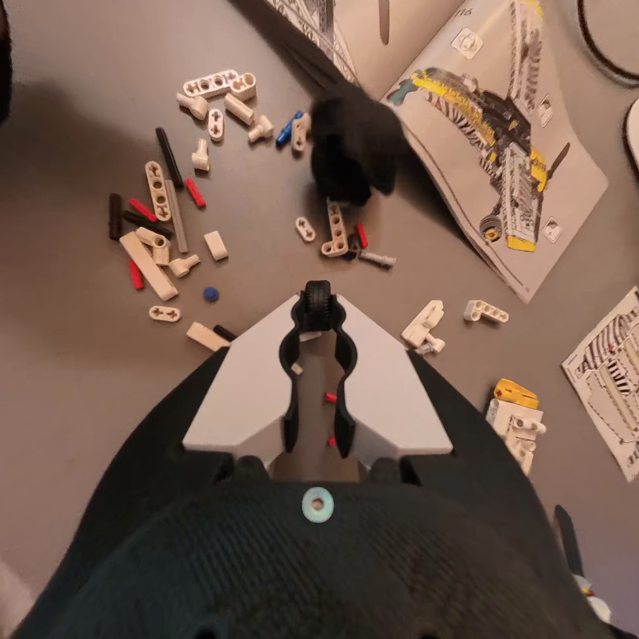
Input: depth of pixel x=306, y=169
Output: 16.7 cm
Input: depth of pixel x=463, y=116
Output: 16.4 cm
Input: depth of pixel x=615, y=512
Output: 24.3 cm
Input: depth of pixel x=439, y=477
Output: 5.8 cm
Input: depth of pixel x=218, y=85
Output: 15.3 cm
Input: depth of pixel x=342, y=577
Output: 4.1 cm
